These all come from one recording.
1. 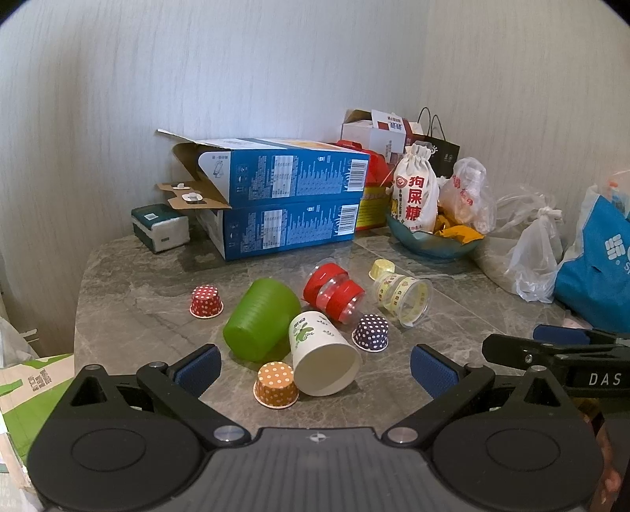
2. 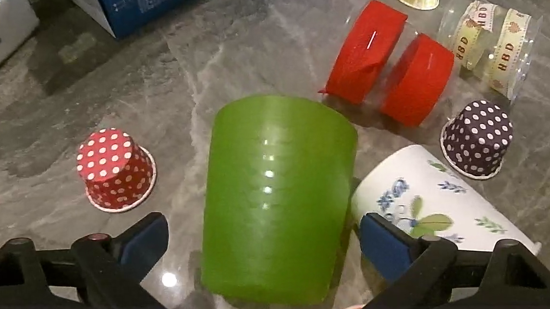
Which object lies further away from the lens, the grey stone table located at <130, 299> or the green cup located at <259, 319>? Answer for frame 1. the grey stone table
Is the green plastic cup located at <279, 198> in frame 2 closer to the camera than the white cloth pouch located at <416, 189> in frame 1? yes
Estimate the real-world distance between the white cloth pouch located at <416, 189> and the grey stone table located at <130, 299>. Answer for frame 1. approximately 58.3 centimetres
